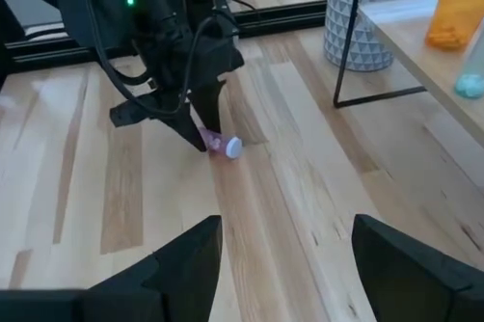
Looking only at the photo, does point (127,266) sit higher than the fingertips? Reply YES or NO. NO.
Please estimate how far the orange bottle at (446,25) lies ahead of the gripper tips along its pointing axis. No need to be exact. Approximately 22 centimeters.
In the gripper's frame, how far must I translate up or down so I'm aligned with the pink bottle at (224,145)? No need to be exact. 5 centimeters down.
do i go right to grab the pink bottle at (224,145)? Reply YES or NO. NO.
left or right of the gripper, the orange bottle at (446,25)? Right.
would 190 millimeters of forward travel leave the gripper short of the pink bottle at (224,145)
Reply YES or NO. YES.
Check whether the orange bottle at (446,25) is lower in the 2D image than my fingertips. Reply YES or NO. NO.
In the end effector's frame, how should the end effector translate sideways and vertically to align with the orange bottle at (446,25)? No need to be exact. 16 centimeters right, then 8 centimeters up.
